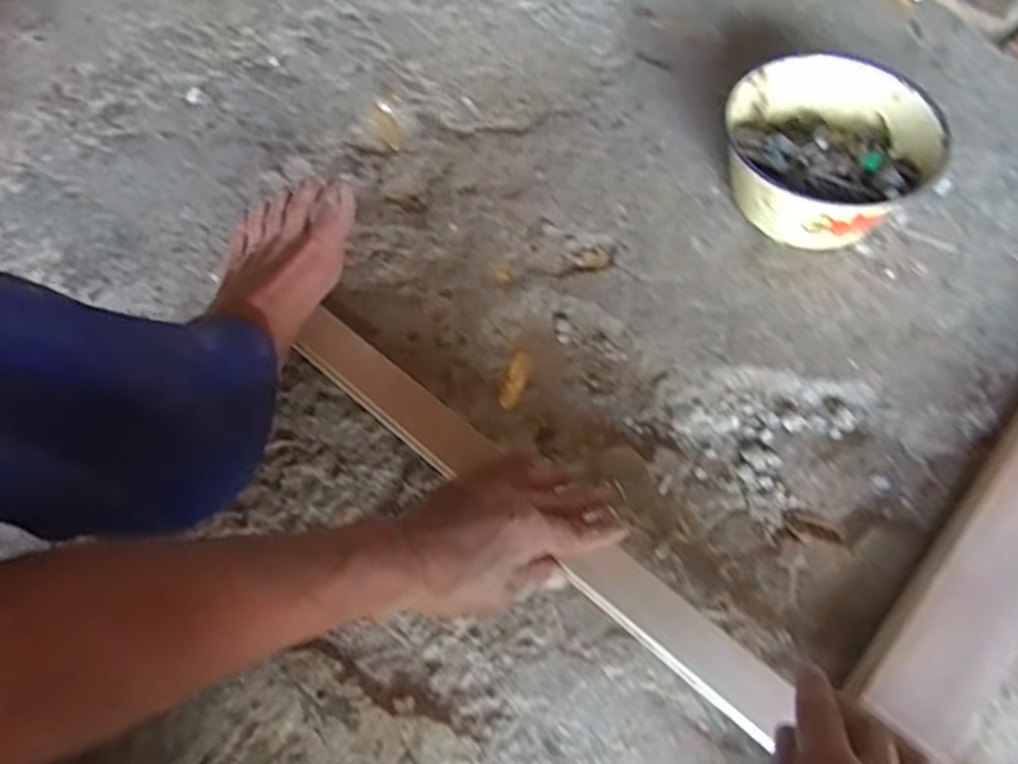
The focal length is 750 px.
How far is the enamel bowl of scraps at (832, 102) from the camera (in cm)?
68.5
